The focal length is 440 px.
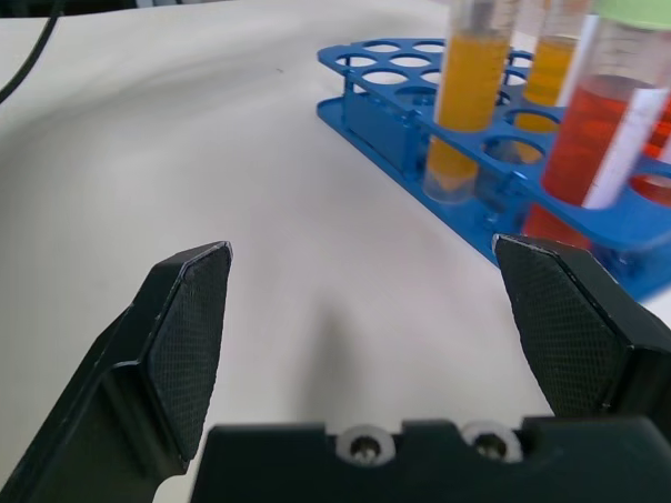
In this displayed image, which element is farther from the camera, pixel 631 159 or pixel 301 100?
pixel 301 100

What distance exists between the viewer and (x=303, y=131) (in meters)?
0.30

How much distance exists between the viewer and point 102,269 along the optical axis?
19.1 cm

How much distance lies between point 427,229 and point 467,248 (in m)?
0.02

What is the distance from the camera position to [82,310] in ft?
0.57

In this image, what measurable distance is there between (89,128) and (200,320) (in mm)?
275

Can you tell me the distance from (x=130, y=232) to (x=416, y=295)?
139mm

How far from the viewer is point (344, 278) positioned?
0.19 meters

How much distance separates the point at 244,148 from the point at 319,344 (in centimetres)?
16.3

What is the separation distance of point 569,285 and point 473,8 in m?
0.15

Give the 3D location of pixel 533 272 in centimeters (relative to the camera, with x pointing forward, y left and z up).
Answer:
(8.6, -3.9, -0.4)

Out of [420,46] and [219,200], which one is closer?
[219,200]

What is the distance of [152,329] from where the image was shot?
6.4 cm

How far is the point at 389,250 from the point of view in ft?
0.69

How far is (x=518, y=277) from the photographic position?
0.09m

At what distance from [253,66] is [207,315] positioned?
0.36 metres

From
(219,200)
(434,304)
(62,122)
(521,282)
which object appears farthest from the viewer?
(62,122)

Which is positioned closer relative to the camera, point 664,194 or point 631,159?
point 631,159

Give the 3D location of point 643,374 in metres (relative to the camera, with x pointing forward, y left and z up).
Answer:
(0.062, -0.044, -0.018)

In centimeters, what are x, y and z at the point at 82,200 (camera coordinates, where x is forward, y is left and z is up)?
(23.1, 13.6, 2.7)

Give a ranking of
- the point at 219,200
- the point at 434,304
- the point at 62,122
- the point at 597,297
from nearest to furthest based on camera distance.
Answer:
the point at 597,297 < the point at 434,304 < the point at 219,200 < the point at 62,122

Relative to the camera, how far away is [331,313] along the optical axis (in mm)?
176

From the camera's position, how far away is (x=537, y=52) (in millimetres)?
228
